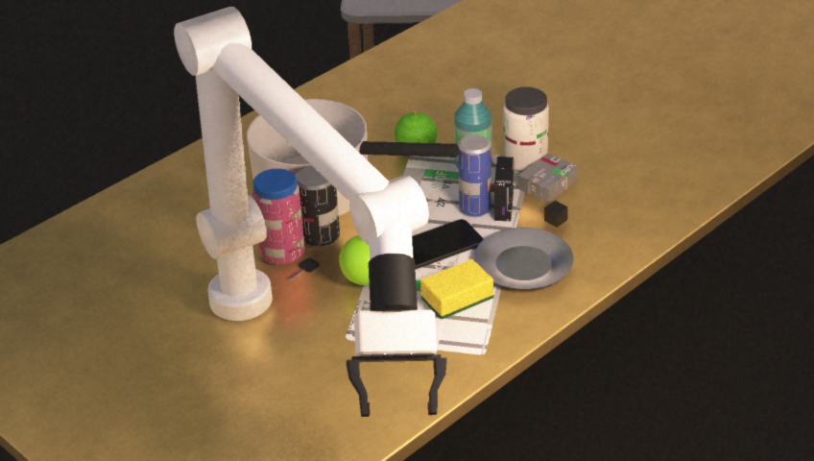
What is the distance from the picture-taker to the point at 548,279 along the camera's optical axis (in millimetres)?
2372

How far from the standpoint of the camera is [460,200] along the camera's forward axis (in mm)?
2520

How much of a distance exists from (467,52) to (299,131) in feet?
3.203

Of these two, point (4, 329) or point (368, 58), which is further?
point (368, 58)

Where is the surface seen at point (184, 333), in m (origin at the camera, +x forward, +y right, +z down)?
(2.317, -0.337, 0.157)

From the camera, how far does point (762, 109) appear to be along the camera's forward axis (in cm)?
275.4

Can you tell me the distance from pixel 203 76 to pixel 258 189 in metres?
0.325

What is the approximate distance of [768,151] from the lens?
2648mm

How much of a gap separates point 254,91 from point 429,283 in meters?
0.462

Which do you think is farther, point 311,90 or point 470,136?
point 311,90

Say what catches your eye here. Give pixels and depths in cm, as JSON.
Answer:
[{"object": "sponge", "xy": [457, 289], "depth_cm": 231.6}, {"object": "key", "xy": [306, 267], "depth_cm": 243.0}]

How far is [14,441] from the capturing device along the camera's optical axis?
214.7 cm

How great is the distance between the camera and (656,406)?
312.1 centimetres

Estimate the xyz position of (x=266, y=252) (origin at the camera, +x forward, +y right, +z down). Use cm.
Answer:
(242.9, -22.4, 3.4)

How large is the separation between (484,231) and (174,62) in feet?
6.569

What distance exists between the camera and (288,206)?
237.3 centimetres

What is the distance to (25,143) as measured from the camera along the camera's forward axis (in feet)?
13.048

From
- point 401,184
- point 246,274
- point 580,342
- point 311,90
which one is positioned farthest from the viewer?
point 580,342
